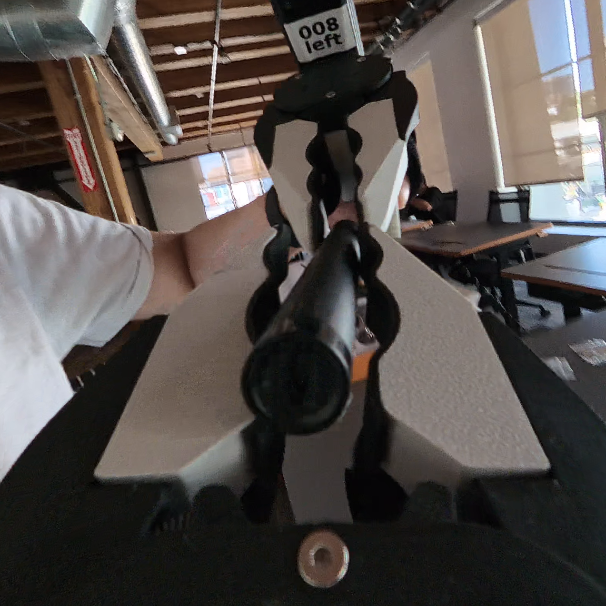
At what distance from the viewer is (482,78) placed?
15.010ft

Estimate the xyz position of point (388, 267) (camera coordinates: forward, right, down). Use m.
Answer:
(0.107, 0.023, -0.010)

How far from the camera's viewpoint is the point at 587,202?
414.5 cm

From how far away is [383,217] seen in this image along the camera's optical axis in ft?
0.577

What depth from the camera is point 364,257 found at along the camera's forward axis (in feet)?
0.399

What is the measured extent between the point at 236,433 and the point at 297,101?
0.215 metres

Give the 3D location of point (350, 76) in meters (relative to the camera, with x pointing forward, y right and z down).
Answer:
(0.236, 0.029, -0.134)

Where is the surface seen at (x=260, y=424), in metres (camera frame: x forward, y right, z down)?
(0.074, -0.007, 0.020)

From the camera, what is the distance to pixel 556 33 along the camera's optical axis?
12.180 feet

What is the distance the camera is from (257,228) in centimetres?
40.1

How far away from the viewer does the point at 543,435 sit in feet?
0.223

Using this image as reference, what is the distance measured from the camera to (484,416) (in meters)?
0.071

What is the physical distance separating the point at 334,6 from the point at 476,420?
0.794 feet

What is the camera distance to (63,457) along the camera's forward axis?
0.071 m

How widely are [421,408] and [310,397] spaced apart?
0.020m
